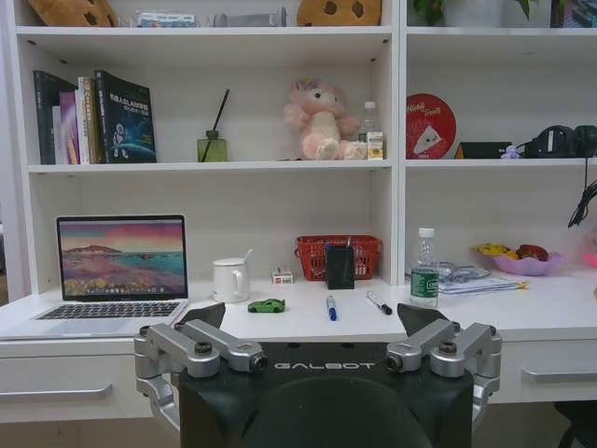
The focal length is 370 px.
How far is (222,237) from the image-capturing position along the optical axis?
120.9 cm

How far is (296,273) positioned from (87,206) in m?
0.715

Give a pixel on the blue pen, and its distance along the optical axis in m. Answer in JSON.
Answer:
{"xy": [331, 309], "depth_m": 0.784}

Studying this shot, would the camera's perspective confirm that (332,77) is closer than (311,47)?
No

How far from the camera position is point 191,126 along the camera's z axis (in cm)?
117.2

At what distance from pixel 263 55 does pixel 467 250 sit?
0.914m

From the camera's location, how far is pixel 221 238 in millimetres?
1210

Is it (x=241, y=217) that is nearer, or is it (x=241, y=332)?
(x=241, y=332)

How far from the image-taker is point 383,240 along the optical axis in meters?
1.060

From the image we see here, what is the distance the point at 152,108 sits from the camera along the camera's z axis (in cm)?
115.9

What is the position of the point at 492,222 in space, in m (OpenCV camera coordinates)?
(0.676, -0.015, 1.233)

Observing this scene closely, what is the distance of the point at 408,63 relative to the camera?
1147 millimetres

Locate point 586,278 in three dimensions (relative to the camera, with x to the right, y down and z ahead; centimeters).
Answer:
(84.2, 14.9, 104.2)

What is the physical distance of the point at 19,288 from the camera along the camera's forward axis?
119.4cm

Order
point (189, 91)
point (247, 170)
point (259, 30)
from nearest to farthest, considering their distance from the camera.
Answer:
point (259, 30) → point (247, 170) → point (189, 91)

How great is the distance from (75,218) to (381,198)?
0.783 m

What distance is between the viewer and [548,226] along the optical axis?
1241 mm

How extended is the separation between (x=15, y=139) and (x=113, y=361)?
92.5 cm
